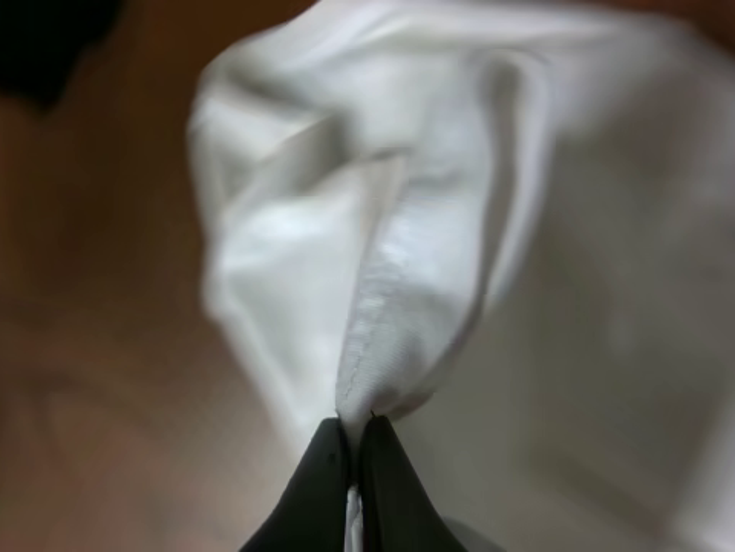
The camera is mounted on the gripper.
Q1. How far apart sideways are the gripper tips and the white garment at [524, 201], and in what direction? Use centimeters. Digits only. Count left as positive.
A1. -7

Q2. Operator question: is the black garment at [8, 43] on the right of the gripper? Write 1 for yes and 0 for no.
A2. 0

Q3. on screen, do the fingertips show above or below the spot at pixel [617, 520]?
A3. above

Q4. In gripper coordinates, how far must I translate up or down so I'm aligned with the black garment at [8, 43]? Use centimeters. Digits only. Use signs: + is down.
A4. -7

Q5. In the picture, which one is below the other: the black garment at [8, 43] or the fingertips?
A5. the fingertips

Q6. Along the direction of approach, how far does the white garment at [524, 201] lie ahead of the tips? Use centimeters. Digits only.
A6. 13

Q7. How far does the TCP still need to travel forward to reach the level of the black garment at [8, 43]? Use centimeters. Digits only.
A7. 24

